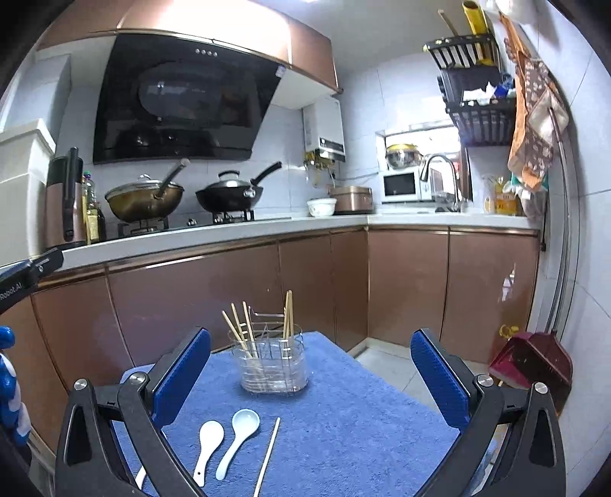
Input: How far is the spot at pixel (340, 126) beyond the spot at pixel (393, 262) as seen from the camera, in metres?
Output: It's 0.523 meters farther away.
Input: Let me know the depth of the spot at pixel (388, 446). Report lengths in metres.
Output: About 0.267 meters from the camera.
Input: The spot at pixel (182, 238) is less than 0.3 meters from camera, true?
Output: No.
